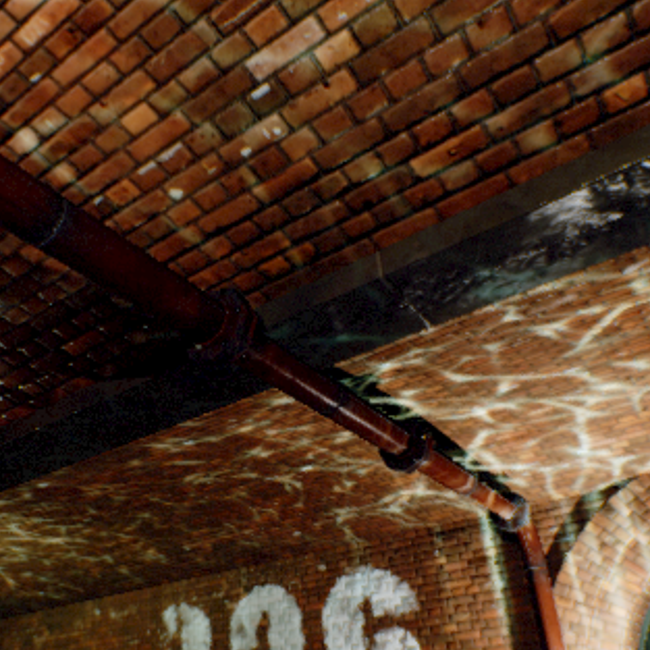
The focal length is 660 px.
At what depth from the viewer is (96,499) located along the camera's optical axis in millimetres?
6730

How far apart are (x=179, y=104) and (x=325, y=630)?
682cm

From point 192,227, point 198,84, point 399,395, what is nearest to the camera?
point 198,84

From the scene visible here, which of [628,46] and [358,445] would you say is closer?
[628,46]

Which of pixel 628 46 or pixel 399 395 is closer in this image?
pixel 628 46

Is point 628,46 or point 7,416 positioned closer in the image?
point 628,46

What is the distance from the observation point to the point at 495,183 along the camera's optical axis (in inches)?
115

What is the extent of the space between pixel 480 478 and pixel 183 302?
4744mm

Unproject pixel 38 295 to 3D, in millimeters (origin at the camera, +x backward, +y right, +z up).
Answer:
(-3445, -1520, 141)

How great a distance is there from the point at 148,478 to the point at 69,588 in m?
4.85

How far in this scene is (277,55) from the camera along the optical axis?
8.33 ft

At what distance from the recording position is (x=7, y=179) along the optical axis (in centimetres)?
226

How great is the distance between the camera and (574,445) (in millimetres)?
6266

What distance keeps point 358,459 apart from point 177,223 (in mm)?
3902

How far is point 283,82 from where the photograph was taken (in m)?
2.61

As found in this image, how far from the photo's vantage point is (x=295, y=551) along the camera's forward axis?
8.26m

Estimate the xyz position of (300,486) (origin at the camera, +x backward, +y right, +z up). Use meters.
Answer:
(-6.92, -0.28, -1.75)

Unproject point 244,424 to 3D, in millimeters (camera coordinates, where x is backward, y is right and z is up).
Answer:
(-5178, -654, -810)

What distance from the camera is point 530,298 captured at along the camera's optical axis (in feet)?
12.7

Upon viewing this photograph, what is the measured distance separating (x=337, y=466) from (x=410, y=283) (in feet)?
12.2

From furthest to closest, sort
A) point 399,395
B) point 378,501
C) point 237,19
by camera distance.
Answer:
point 378,501, point 399,395, point 237,19

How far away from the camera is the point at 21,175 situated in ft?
7.63

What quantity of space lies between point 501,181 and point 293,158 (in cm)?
86
